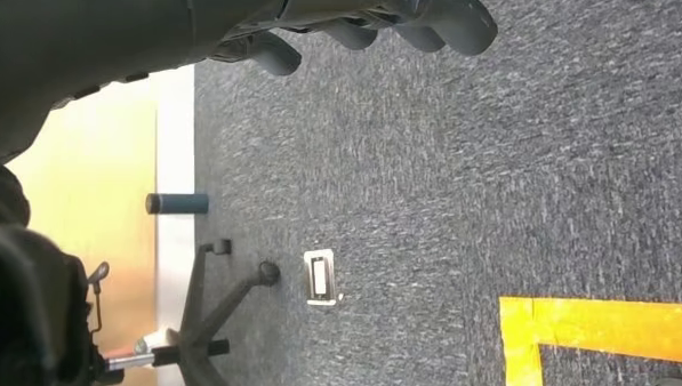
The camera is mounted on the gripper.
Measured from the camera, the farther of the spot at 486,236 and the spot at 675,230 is the spot at 486,236.
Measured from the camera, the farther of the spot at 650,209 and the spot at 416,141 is the spot at 416,141.
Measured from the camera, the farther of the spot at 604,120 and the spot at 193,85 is the spot at 193,85.
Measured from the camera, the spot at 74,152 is 1283 mm away.
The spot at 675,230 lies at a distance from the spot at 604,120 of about 148 mm.
